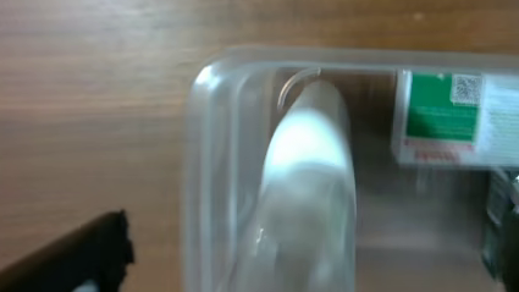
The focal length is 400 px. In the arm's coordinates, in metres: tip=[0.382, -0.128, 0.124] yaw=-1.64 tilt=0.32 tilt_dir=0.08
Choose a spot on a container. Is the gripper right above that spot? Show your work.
Container: pixel (421, 203)
Spot straight below the gripper: (326, 118)
Error right in the image ≈ 0.058 m
Error up in the image ≈ -0.050 m
Image right, in the arm's axes = (cos(yaw), sin(yaw)) = (cos(-1.64), sin(-1.64)) = (-0.069, -0.998)
Image up, in the arm's axes = (-sin(yaw), cos(yaw)) = (0.998, -0.069)
Move = error right × image right + error up × image up = 0.058 × (-0.069, -0.998) + (-0.050) × (0.998, -0.069) = (-0.054, -0.054) m
Goal = tip + move = (0.382, -0.128) + (-0.054, -0.054) = (0.328, -0.182) m
Length of the move = √((-0.054)² + (-0.054)²) = 0.076 m
Lined up (within 0.02 m)? 0.076 ≥ 0.02, so no
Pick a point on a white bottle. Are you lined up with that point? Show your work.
White bottle: pixel (294, 266)
Spot straight below the gripper: (326, 118)
Error right in the image ≈ -0.004 m
Error up in the image ≈ -0.006 m
Image right, in the arm's axes = (cos(yaw), sin(yaw)) = (cos(-1.64), sin(-1.64)) = (-0.069, -0.998)
Image up, in the arm's axes = (-sin(yaw), cos(yaw)) = (0.998, -0.069)
Move = error right × image right + error up × image up = -0.004 × (-0.069, -0.998) + (-0.006) × (0.998, -0.069) = (-0.006, 0.004) m
Goal = tip + move = (0.382, -0.128) + (-0.006, 0.004) = (0.376, -0.124) m
Length of the move = √((-0.006)² + 0.004²) = 0.007 m
Lined up (within 0.02 m)? 0.007 < 0.02, so yes
